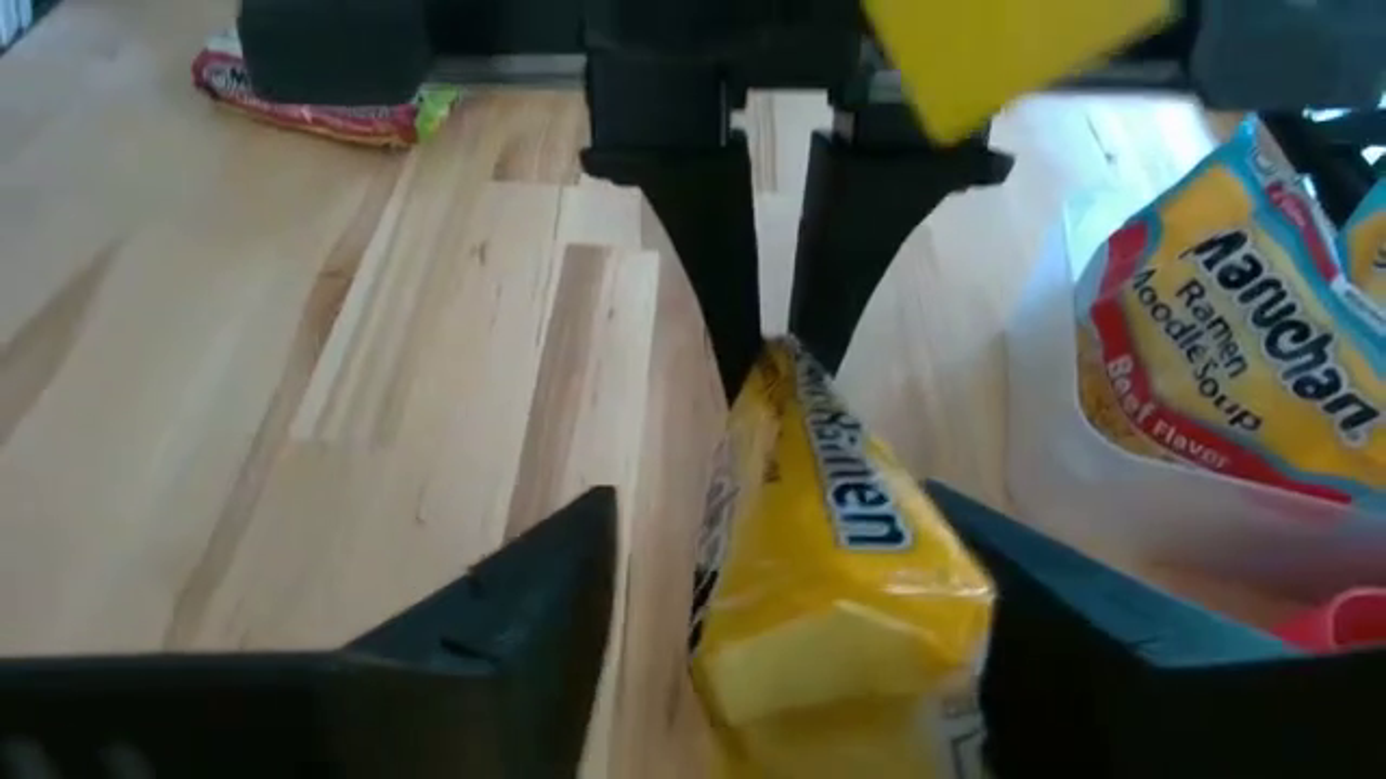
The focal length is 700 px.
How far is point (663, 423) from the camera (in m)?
0.277
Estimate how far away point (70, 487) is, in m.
0.243
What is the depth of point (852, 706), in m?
0.064
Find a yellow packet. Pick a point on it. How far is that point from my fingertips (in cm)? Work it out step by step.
Where the fingertips would meet: pixel (775, 511), depth: about 10.9 cm
Yellow packet: pixel (1228, 325), depth: about 21.5 cm
Ahead = object depth - fingertip depth = 21.5 - 10.9 = 10.6 cm
Right of the fingertips: about 15.1 cm
Down from the fingertips: about -3.9 cm
Distance = sqrt(ahead^2 + right^2 + down^2) = sqrt(10.6^2 + 15.1^2 + (-3.9)^2) = 18.9 cm
